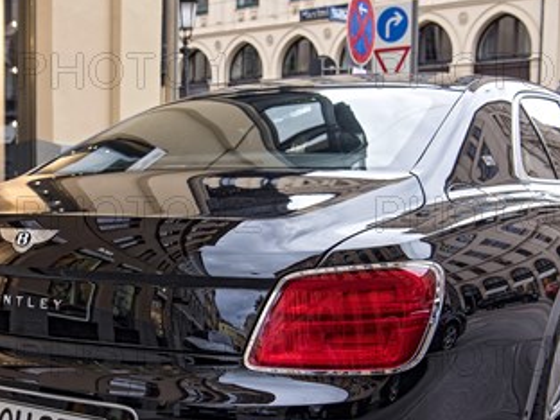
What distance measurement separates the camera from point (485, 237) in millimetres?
2391

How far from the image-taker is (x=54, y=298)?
2.12 m

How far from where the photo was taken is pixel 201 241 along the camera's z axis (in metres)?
2.06

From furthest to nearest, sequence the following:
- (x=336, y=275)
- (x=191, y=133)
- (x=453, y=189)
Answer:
1. (x=191, y=133)
2. (x=453, y=189)
3. (x=336, y=275)

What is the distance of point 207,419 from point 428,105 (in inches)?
57.3

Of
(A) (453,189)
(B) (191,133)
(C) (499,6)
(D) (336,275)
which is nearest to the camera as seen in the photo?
(D) (336,275)

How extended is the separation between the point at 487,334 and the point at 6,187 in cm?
158

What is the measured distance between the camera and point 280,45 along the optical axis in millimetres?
37759

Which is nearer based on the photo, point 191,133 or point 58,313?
point 58,313

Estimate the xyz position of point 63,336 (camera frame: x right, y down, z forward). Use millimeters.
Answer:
(-534, 312, 2098)

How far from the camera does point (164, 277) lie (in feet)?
6.64

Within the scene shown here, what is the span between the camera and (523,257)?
2556 millimetres

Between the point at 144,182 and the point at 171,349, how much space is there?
77 centimetres

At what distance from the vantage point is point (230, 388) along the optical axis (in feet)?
6.34

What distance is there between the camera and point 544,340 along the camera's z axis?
2.56m

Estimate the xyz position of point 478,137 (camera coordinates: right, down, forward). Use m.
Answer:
(0.63, -0.23, 2.90)

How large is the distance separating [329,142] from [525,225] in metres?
0.65

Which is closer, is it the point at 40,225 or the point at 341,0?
the point at 40,225

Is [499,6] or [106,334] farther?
[499,6]

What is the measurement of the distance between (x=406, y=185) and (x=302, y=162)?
430 millimetres

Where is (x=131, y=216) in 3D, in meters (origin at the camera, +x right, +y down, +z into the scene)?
(-0.38, 0.02, 2.21)

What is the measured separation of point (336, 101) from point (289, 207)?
98 centimetres

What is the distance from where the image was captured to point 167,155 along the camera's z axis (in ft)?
9.80
